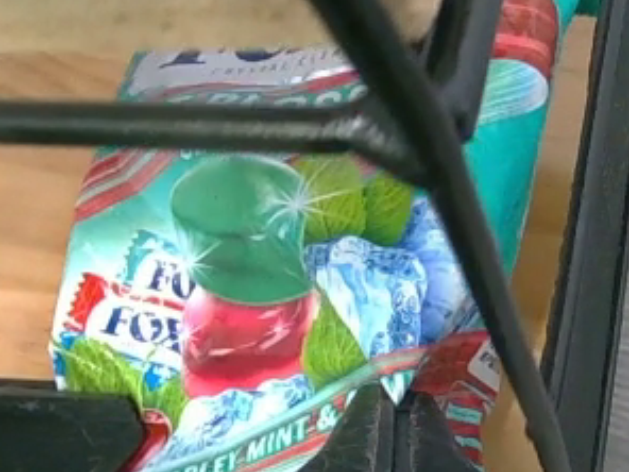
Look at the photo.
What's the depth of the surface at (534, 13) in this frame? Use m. ~0.168m
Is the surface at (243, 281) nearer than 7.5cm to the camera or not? no
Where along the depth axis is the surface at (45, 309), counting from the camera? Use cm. ~24.2cm
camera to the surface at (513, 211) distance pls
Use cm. ~15.8cm
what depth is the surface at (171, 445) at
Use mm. ~175mm
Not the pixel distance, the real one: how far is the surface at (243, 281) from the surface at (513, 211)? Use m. ~0.056m
